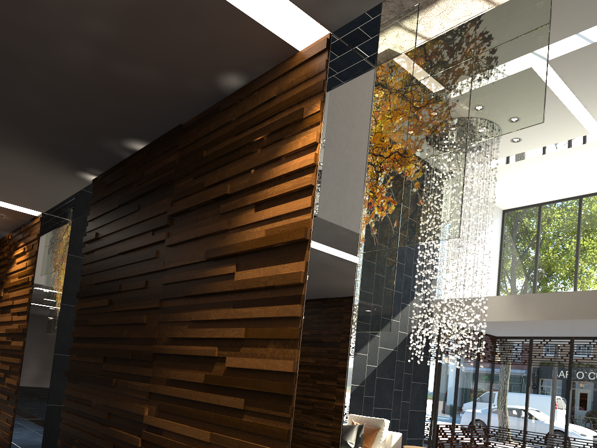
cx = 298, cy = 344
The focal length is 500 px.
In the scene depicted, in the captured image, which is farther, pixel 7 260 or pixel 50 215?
pixel 7 260

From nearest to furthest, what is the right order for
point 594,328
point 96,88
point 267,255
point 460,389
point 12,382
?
point 267,255, point 96,88, point 12,382, point 594,328, point 460,389

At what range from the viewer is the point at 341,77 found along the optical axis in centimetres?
224

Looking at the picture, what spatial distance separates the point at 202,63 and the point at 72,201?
2.98m

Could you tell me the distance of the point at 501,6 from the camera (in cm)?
298

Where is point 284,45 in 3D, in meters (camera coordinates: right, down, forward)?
(-0.06, -1.37, 2.31)

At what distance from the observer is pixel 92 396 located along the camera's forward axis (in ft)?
12.1

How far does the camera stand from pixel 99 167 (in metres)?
3.98

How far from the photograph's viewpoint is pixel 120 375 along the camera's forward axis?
338 cm

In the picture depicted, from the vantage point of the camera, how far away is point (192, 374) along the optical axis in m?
2.67

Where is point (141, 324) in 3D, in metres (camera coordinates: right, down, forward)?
(-1.01, -0.13, 3.24)

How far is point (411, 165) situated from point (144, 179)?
1.82m

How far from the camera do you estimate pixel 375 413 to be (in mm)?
9201

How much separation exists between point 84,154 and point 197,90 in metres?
1.46

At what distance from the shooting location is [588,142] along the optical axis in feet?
29.0

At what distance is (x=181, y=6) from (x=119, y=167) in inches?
76.1

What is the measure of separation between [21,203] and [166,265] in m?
3.09

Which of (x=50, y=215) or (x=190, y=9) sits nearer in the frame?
(x=190, y=9)

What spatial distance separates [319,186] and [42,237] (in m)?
4.36

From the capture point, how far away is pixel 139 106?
2.98 metres

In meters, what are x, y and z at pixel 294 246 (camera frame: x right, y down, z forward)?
(-0.02, -0.43, 2.19)

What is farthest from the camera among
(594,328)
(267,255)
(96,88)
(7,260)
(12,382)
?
(594,328)
